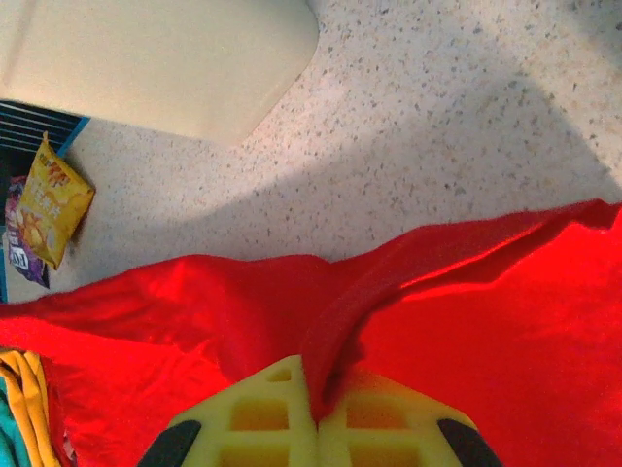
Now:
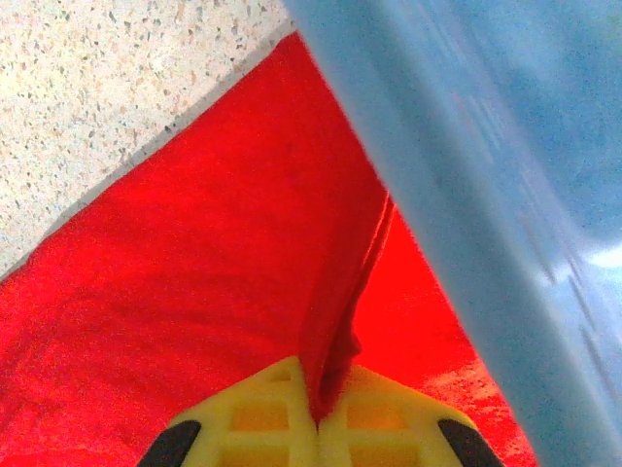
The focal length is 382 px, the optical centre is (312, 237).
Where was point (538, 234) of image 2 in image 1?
out of view
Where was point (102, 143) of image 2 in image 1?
[377, 192]
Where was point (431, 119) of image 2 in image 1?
out of view
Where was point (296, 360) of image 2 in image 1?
on the gripper
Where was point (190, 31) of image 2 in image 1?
[490, 121]
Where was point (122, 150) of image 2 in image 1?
[396, 198]
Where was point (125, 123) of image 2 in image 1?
[406, 179]
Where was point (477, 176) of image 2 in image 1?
out of view
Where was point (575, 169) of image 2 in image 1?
out of view
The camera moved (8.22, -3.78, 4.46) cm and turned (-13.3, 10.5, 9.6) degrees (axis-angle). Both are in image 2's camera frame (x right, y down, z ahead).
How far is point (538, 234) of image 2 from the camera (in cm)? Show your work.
Match in image 1: out of view, so can't triangulate
Depth by eye ≈ 9.5 cm
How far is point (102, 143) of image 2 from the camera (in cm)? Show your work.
Match in image 1: (377, 192)
Lens distortion: small
Corrected for the turn = (377, 192) rotated by (13.3, -10.5, -9.6) degrees = (292, 94)
Parallax in x = 292 - 102 = 190 px
Pixels from centre = 292 - 312 = -20 px
Depth = (focal length × move right - pixels from centre × move ahead) / parallax = (382 × 8.22 - (-20) × 4.46) / 190 = (3140.04 - (-89.2)) / 190 = 3229.24 / 190 = 17.0 cm
